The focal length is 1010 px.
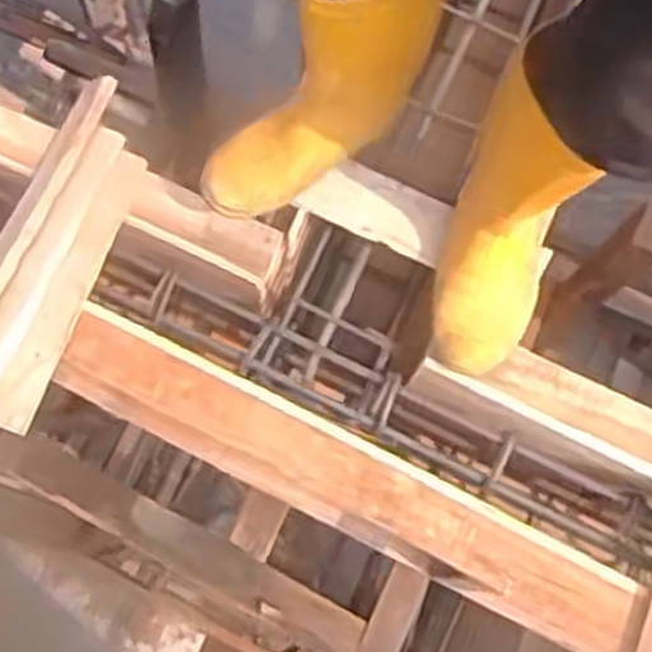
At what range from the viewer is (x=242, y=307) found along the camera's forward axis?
48.59 inches

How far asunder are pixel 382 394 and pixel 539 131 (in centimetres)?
38.5

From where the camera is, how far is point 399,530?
43.41 inches

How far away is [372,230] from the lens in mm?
1143

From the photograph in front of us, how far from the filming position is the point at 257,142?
3.531 feet

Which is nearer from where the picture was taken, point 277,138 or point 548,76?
point 548,76

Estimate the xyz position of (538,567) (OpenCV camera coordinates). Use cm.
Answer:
(21.1, 23.7, 110.2)

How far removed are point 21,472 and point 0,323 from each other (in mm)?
408

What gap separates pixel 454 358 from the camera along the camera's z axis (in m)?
1.12

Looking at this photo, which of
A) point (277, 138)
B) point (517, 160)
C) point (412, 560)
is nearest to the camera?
point (517, 160)

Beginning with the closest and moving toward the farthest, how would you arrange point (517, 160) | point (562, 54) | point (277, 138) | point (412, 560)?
point (562, 54) → point (517, 160) → point (277, 138) → point (412, 560)

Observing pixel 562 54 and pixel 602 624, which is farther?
pixel 602 624

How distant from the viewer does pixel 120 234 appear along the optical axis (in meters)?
1.16

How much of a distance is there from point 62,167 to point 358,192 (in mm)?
339

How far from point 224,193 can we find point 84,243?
0.609 ft

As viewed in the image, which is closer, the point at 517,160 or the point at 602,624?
the point at 517,160

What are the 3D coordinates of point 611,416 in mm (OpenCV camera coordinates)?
(303, 90, 1146)

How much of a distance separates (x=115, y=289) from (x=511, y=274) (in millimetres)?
443

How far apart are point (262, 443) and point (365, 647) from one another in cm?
45.2

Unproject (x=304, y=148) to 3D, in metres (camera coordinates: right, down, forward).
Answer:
(-0.024, -0.193, 1.077)

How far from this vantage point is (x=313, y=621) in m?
1.44

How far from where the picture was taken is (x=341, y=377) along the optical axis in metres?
1.19

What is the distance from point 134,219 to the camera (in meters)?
1.17
